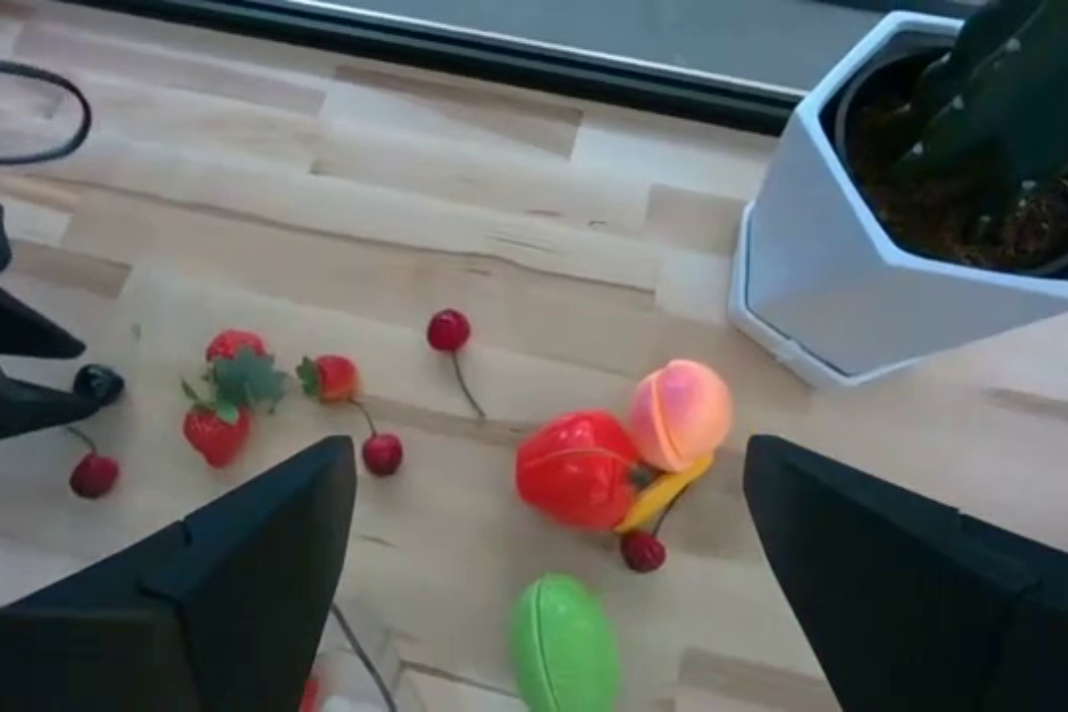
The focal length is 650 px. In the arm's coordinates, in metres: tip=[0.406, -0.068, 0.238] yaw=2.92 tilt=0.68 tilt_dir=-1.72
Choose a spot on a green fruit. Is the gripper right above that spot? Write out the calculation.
Green fruit: at (564, 643)
Going straight down, the gripper lands at: (553, 530)
Error right in the image ≈ 0.003 m
Error up in the image ≈ -0.052 m
Image right, in the arm's axes = (cos(yaw), sin(yaw)) = (cos(2.92), sin(2.92)) = (-0.976, 0.220)
Image up, in the arm's axes = (-sin(yaw), cos(yaw)) = (-0.220, -0.976)
Move = error right * image right + error up * image up = 0.003 * (-0.976, 0.220) + (-0.052) * (-0.220, -0.976) = (0.009, 0.051) m
Goal = tip + move = (0.406, -0.068) + (0.009, 0.051) = (0.415, -0.017) m
Length of the move = sqrt(0.009^2 + 0.051^2) = 0.052 m
Lined up (within 0.02 m)? 0.052 >= 0.02, so no
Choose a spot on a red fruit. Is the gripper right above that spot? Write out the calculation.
Red fruit: at (574, 471)
Going straight down, the gripper lands at: (553, 530)
Error right in the image ≈ 0.010 m
Error up in the image ≈ 0.025 m
Image right, in the arm's axes = (cos(yaw), sin(yaw)) = (cos(2.92), sin(2.92)) = (-0.976, 0.220)
Image up, in the arm's axes = (-sin(yaw), cos(yaw)) = (-0.220, -0.976)
Move = error right * image right + error up * image up = 0.010 * (-0.976, 0.220) + 0.025 * (-0.220, -0.976) = (-0.015, -0.022) m
Goal = tip + move = (0.406, -0.068) + (-0.015, -0.022) = (0.391, -0.090) m
Length of the move = sqrt((-0.015)^2 + (-0.022)^2) = 0.027 m
Lined up (within 0.02 m)? 0.027 >= 0.02, so no
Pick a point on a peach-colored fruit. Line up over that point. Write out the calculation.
Peach-colored fruit: at (679, 414)
Going straight down, the gripper lands at: (553, 530)
Error right in the image ≈ 0.064 m
Error up in the image ≈ 0.054 m
Image right, in the arm's axes = (cos(yaw), sin(yaw)) = (cos(2.92), sin(2.92)) = (-0.976, 0.220)
Image up, in the arm's axes = (-sin(yaw), cos(yaw)) = (-0.220, -0.976)
Move = error right * image right + error up * image up = 0.064 * (-0.976, 0.220) + 0.054 * (-0.220, -0.976) = (-0.074, -0.039) m
Goal = tip + move = (0.406, -0.068) + (-0.074, -0.039) = (0.332, -0.107) m
Length of the move = sqrt((-0.074)^2 + (-0.039)^2) = 0.084 m
Already lined up (within 0.02 m)? 0.084 >= 0.02, so no
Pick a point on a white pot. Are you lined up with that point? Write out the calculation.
White pot: at (827, 260)
Going straight down, the gripper lands at: (553, 530)
Error right in the image ≈ 0.118 m
Error up in the image ≈ 0.105 m
Image right, in the arm's axes = (cos(yaw), sin(yaw)) = (cos(2.92), sin(2.92)) = (-0.976, 0.220)
Image up, in the arm's axes = (-sin(yaw), cos(yaw)) = (-0.220, -0.976)
Move = error right * image right + error up * image up = 0.118 * (-0.976, 0.220) + 0.105 * (-0.220, -0.976) = (-0.138, -0.077) m
Goal = tip + move = (0.406, -0.068) + (-0.138, -0.077) = (0.268, -0.145) m
Length of the move = sqrt((-0.138)^2 + (-0.077)^2) = 0.158 m
Lined up (within 0.02 m)? 0.158 >= 0.02, so no
